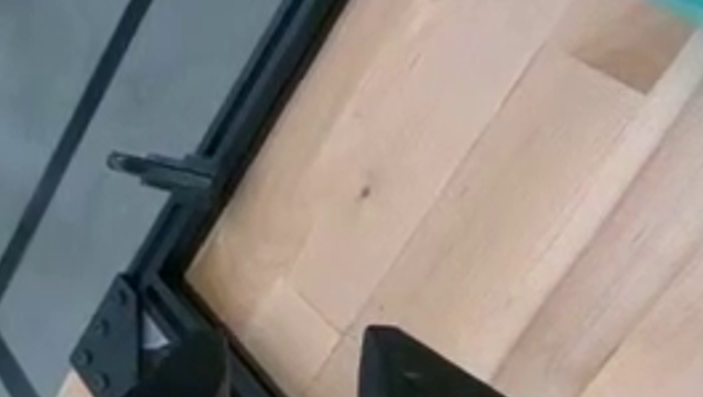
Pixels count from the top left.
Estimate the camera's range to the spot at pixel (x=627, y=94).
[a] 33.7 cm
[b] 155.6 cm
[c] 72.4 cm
[a] 33.7 cm
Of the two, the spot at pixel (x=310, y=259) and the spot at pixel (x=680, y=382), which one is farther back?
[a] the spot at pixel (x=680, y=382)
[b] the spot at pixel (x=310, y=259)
[b] the spot at pixel (x=310, y=259)
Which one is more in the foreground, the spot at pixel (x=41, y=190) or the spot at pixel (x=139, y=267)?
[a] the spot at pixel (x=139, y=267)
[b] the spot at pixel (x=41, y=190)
[a] the spot at pixel (x=139, y=267)
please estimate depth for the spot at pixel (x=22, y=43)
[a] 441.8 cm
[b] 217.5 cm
[b] 217.5 cm
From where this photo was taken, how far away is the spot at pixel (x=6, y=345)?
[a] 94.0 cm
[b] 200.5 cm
[b] 200.5 cm
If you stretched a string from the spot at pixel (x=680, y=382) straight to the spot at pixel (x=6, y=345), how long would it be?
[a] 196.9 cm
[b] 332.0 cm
[a] 196.9 cm
